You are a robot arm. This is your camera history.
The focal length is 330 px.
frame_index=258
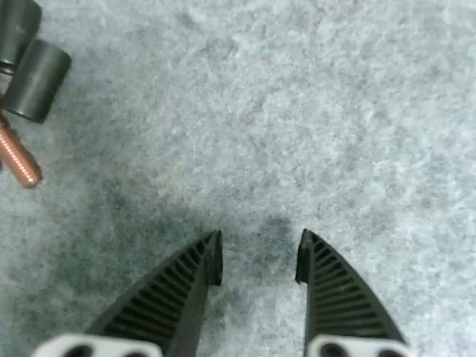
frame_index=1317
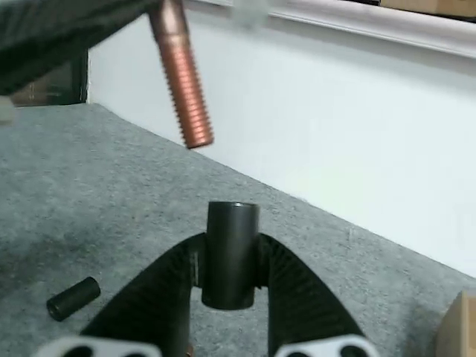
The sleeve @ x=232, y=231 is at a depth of 10.3 cm.
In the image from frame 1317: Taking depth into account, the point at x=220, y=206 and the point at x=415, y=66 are 37.0 cm apart.
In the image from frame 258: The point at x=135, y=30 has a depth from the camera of 15.2 cm.
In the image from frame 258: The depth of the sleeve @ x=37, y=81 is 14.5 cm.
